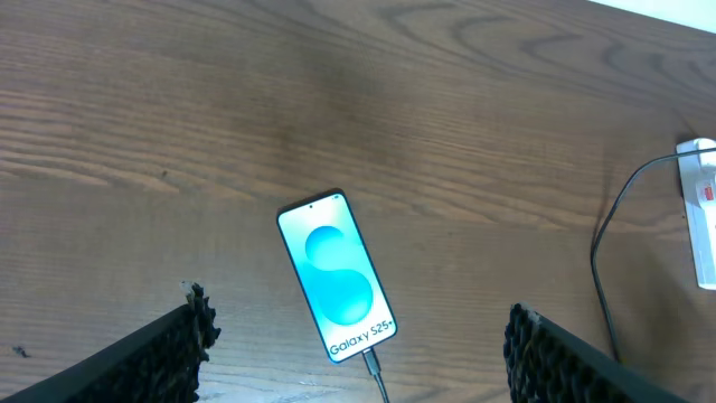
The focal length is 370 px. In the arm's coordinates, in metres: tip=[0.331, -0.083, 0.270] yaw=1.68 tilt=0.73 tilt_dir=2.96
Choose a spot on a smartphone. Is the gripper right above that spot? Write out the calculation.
Smartphone: pixel (341, 286)
Going straight down, the gripper lands at: (288, 299)
Gap right in the image: about 0.052 m
Gap up in the image: about 0.013 m
Image right, in the arm's axes = (cos(yaw), sin(yaw)) = (cos(1.68), sin(1.68)) = (-0.109, 0.994)
Image up, in the arm's axes = (-sin(yaw), cos(yaw)) = (-0.994, -0.109)
Move = gap right * image right + gap up * image up = 0.052 * (-0.109, 0.994) + 0.013 * (-0.994, -0.109) = (-0.019, 0.050) m
Goal = tip + move = (0.331, -0.083) + (-0.019, 0.050) = (0.312, -0.033) m
Distance to move = sqrt((-0.019)^2 + 0.050^2) = 0.053 m
Lined up (within 0.02 m)? 0.053 >= 0.02, so no
